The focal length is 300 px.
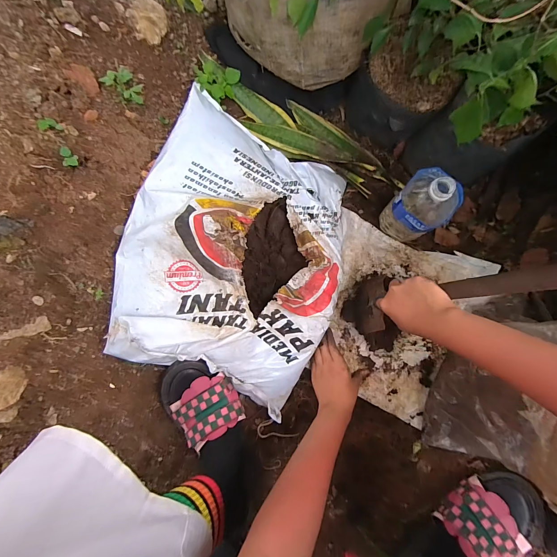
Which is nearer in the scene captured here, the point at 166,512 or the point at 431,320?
the point at 166,512

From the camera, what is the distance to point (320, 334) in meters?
0.542

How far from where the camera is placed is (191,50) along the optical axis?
0.591 m

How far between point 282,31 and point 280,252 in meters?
0.349

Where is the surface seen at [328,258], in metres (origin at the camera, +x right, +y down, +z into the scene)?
(0.086, -0.034, 0.515)

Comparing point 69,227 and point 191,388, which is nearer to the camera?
point 69,227

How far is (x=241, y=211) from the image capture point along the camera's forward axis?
1.595ft

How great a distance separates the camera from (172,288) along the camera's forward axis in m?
0.489

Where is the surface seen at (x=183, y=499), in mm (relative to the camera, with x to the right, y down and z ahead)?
(-115, 270, 360)

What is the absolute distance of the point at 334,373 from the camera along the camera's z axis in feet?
1.704

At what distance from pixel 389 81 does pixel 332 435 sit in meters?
0.556

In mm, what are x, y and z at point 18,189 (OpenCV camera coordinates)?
(-367, -126, 426)

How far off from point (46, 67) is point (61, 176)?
17.5 centimetres

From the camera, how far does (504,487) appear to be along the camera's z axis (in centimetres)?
48.2

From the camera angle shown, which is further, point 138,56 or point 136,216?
point 138,56

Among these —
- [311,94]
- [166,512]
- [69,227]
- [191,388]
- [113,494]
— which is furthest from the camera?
[311,94]

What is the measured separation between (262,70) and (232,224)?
339 mm

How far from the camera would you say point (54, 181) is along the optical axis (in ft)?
1.446

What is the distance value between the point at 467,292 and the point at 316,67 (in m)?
0.440

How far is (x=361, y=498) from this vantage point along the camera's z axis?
50.5 cm

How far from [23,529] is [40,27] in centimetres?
67.0

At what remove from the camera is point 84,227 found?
0.476m

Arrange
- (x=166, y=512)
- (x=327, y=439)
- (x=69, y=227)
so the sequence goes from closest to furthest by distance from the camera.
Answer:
(x=166, y=512), (x=327, y=439), (x=69, y=227)
